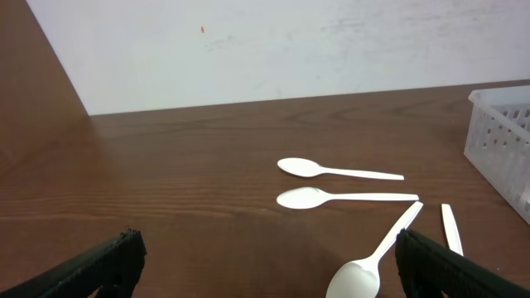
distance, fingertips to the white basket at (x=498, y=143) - 13 inches
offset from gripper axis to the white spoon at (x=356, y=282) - right 3 inches, then down 6 inches
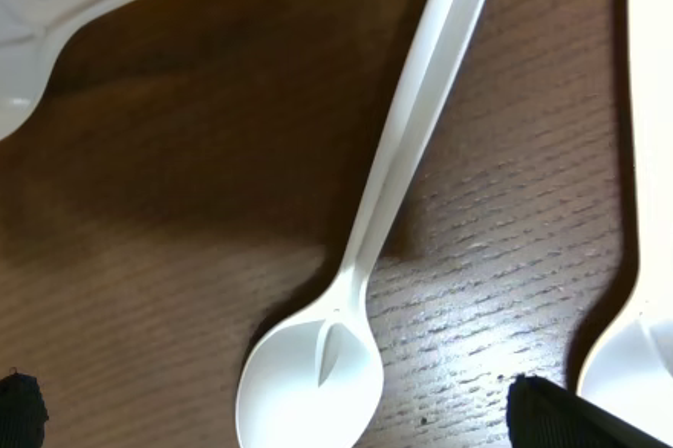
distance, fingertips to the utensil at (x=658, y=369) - 4 inches
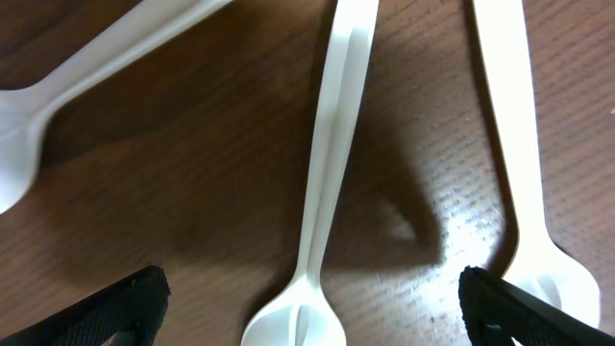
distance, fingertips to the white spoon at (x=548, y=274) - 3 inches
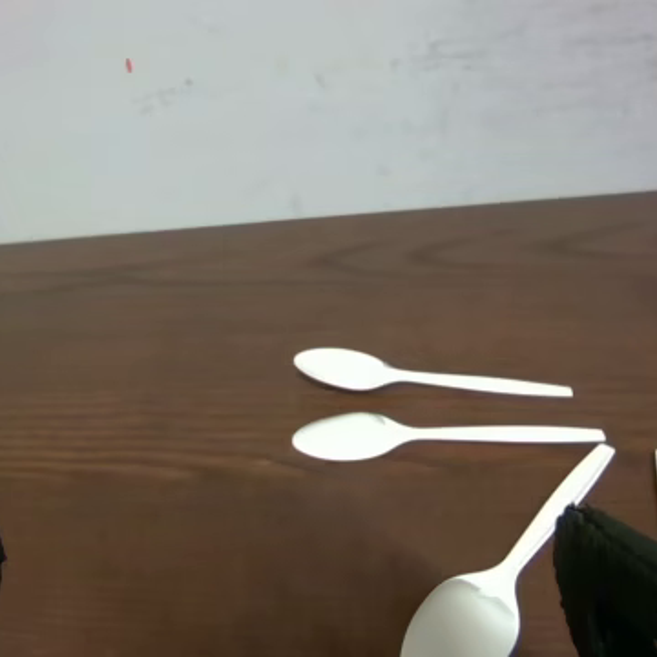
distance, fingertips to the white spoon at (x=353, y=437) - 10 inches
